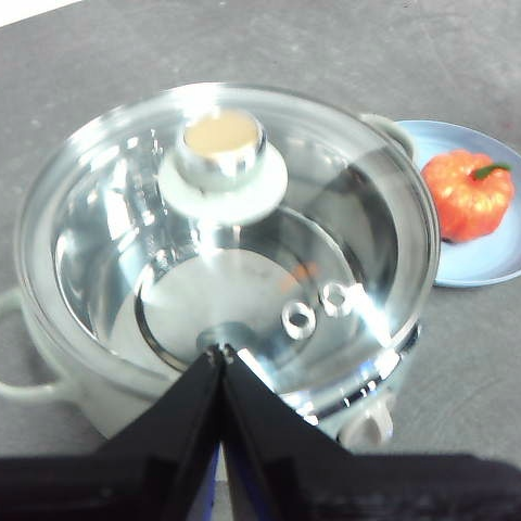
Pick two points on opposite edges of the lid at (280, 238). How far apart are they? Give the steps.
True size ≈ 23.6 cm
Edge pixels: (19, 231), (438, 243)
Size in pixels = √((438 - 19)² + (243 - 231)²) = 419 px
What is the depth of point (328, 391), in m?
0.222
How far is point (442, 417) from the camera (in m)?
0.350
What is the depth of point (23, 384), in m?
0.381
